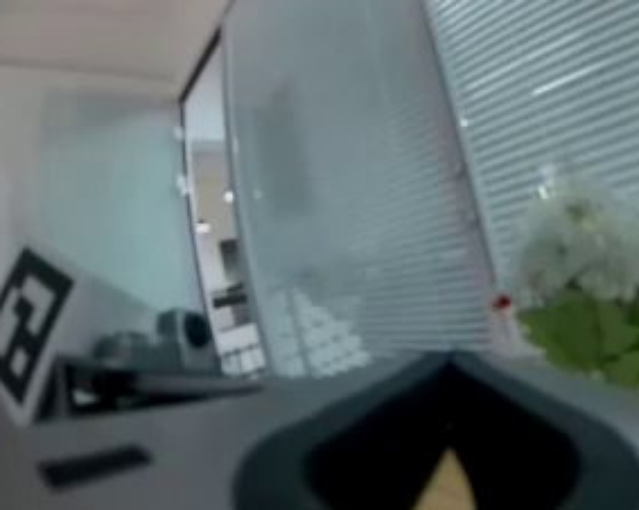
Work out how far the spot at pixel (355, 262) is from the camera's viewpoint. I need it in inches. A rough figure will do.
about 35 in
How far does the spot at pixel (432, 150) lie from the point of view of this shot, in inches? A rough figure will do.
about 25 in
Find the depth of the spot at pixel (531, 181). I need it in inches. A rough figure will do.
about 19 in
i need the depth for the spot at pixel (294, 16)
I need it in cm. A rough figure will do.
about 100 cm
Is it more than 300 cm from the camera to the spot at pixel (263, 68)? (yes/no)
no
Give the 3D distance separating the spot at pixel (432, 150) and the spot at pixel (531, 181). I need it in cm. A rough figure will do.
about 22 cm
